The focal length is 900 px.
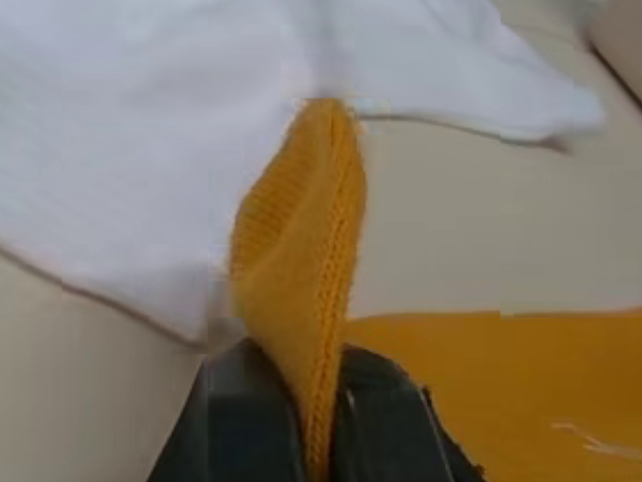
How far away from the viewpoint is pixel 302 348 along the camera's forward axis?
7.7 cm

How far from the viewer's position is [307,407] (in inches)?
2.88

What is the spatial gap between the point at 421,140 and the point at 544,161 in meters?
0.062

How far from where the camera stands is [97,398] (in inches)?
5.33

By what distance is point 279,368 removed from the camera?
0.079m

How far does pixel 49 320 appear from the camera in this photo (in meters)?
0.140

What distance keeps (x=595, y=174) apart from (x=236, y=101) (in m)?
0.175

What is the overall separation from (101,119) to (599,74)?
11.96 inches

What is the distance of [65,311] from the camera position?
0.469 feet

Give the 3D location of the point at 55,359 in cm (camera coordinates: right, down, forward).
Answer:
(-4.1, 1.8, 13.6)

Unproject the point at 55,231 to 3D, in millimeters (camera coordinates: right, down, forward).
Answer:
(-45, -2, 147)

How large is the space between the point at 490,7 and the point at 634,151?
0.079 m

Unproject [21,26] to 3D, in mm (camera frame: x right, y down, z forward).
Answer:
(-58, -42, 170)

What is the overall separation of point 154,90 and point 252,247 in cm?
7.5

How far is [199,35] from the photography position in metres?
0.189

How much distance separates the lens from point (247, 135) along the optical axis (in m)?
0.182

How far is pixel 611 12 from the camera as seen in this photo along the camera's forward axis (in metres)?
0.424
